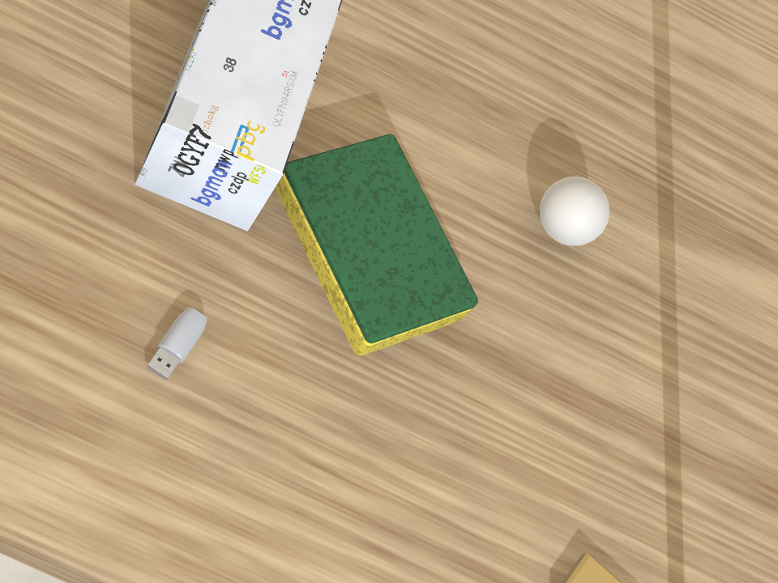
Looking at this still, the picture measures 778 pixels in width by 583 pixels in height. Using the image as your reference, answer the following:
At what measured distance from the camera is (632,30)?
99.4 cm

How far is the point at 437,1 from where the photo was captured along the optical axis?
0.947 metres

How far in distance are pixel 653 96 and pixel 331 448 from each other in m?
0.334

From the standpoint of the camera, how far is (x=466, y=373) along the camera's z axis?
33.29 inches

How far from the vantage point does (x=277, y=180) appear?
0.783m

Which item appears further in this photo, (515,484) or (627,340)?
(627,340)

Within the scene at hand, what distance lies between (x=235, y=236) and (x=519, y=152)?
19.1cm

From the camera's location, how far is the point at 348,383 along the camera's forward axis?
2.683ft

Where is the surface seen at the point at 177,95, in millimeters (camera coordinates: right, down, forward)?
(-106, -98, 774)

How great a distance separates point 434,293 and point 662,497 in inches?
6.76

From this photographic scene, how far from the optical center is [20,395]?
2.467 ft

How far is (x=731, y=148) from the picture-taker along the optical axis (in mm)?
983

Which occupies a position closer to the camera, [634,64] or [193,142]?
[193,142]

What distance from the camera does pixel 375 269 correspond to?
82.3 centimetres

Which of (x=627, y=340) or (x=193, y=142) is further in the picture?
(x=627, y=340)

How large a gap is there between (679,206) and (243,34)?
0.302m

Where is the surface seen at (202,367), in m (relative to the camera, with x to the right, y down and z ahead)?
(-0.095, 0.039, 0.792)

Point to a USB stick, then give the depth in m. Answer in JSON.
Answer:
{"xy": [177, 342], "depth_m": 0.781}
